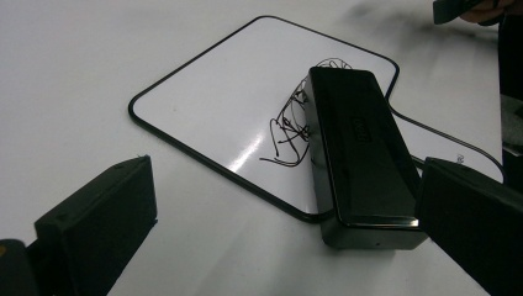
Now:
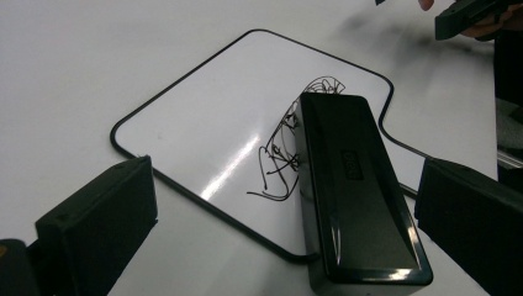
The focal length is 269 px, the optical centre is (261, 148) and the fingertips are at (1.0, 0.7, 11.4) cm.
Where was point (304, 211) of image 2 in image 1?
[314, 175]
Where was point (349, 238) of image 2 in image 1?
[359, 190]
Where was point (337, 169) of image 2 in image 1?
[347, 132]
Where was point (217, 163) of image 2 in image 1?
[230, 133]
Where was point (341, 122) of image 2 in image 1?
[349, 93]
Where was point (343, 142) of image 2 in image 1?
[352, 110]
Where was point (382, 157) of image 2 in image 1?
[390, 123]
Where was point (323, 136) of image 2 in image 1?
[333, 104]
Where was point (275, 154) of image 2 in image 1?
[286, 126]
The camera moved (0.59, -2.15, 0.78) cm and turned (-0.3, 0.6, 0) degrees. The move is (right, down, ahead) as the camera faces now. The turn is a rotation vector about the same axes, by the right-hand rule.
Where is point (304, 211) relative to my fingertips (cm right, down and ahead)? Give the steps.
Same point in image 1: (314, 175)
Lens distortion: small
With the camera's turn undone = (314, 175) rotated by (0.3, -0.6, 0) degrees = (311, 174)
Disparity in y = 174 - 211 = -37 px
Pixels from centre = 174 - 148 = 26 px
Depth = (focal length * move down - pixels from centre * move ahead) / disparity = (269 * (-2.15) - 26 * 0.78) / (-37) = (-578.35 - 20.28) / (-37) = -598.63 / (-37) = 16.2 cm
Right of the camera = (x - centre x) * depth / focal length = (304 - 261) * 16.2 / 269 = 2.6 cm
Down from the camera = (y - centre y) * depth / focal length = (211 - 148) * 16.2 / 269 = 3.8 cm
From the fingertips = (right, down, depth) - fingertips = (2.6, 3.8, 16.2) - (1.0, 0.7, 11.4) = (1.6, 3.1, 4.8) cm
Between the fingers? no
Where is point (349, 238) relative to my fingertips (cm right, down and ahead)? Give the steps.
Same point in image 1: (359, 190)
Lens distortion: small
With the camera's turn undone = (359, 190) rotated by (0.3, -0.6, 0) degrees = (356, 188)
Disparity in y = 188 - 238 = -50 px
Pixels from centre = 188 - 148 = 40 px
Depth = (focal length * move down - pixels from centre * move ahead) / disparity = (269 * (-2.15) - 40 * 0.78) / (-50) = (-578.35 - 31.2) / (-50) = -609.55 / (-50) = 12.2 cm
Right of the camera = (x - centre x) * depth / focal length = (349 - 261) * 12.2 / 269 = 4.0 cm
Down from the camera = (y - centre y) * depth / focal length = (238 - 148) * 12.2 / 269 = 4.1 cm
From the fingertips = (right, down, depth) - fingertips = (4.0, 4.1, 12.2) - (1.0, 0.7, 11.4) = (3.0, 3.4, 0.8) cm
Between the fingers? no
